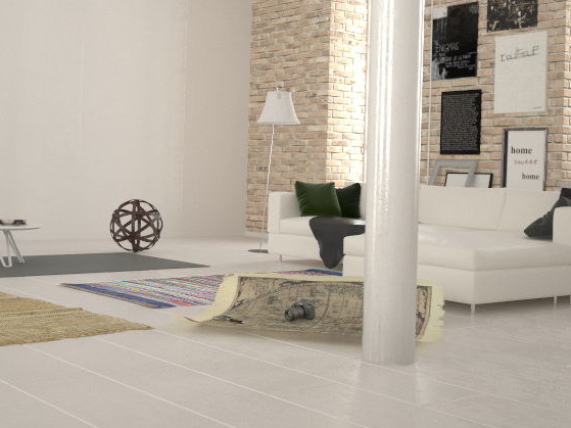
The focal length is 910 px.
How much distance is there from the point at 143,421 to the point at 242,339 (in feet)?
5.26

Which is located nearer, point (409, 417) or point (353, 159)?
point (409, 417)

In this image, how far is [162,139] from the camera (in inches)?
454

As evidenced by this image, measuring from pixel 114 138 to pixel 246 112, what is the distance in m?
2.12

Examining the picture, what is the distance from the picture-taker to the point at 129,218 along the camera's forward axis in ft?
37.0

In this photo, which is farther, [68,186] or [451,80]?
[68,186]

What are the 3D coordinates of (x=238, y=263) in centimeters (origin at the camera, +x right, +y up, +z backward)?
(-45, -46, -860)

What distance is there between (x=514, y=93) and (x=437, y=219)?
185cm

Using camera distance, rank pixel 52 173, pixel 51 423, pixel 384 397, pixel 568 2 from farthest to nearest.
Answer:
pixel 52 173, pixel 568 2, pixel 384 397, pixel 51 423

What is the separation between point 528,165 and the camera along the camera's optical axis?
360 inches

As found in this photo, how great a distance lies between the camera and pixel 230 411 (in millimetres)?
3251

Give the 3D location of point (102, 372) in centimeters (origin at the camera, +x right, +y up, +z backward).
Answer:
(-76, -66, -376)

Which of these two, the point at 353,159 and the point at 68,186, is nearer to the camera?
the point at 68,186

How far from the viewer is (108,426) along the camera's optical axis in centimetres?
298

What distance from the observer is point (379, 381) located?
12.6 feet

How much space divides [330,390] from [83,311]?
2.16m

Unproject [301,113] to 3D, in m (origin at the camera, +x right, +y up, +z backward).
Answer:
(0.20, 1.28, -11.63)

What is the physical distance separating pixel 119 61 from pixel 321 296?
6.36m

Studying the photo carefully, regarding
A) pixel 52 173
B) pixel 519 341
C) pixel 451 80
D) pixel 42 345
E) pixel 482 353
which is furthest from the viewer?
pixel 52 173

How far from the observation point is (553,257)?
20.5 ft

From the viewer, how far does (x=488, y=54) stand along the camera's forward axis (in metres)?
9.49

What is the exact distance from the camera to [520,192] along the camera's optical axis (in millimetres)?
7728

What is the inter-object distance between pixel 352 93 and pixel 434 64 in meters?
1.74
